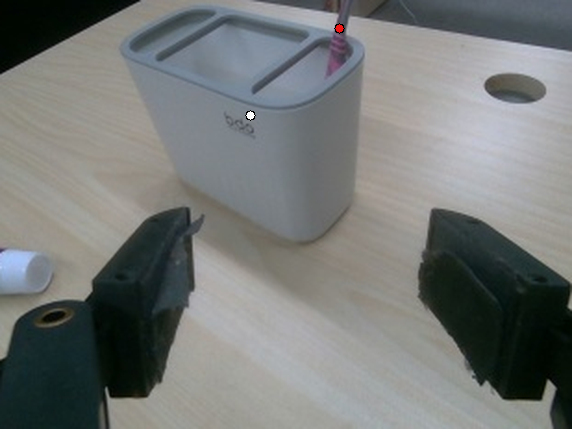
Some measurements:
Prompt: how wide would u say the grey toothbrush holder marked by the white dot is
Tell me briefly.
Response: I'd say 5.5 inches.

